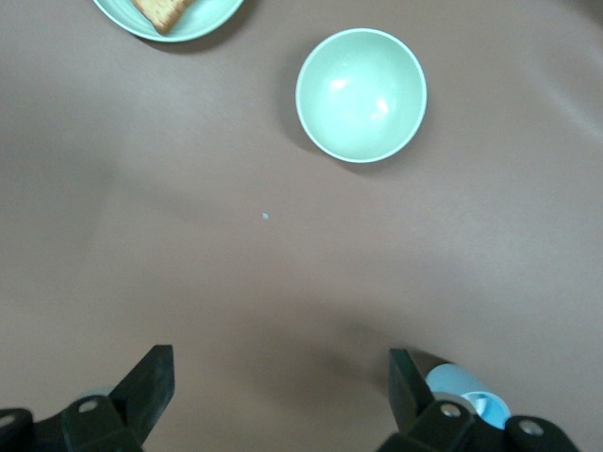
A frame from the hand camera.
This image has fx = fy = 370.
Is the width of the green bowl located at (361, 89) smaller than 6 cm? Answer in JSON.
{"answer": false}
To head to the green bowl located at (361, 89), should the sky-blue cup move down or up in the image? Answer in JSON.
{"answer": "up"}
which direction does the sky-blue cup have to move sideways to be centered in the pic? Answer in JSON.
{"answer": "left"}
